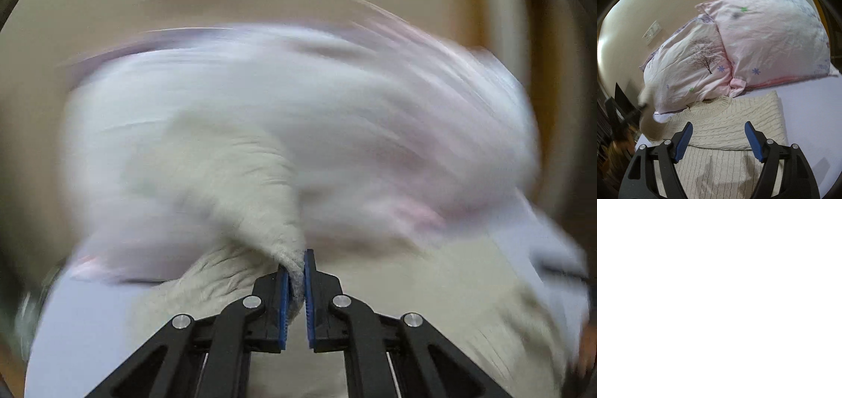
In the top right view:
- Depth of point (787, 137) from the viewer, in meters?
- 0.152 m.
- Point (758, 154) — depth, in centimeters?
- 6.9 cm.
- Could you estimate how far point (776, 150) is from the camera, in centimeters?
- 6.0 cm.
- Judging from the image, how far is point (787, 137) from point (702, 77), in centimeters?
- 31.6 cm.
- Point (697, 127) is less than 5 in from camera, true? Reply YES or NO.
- NO.
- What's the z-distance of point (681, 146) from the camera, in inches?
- 3.0 in.
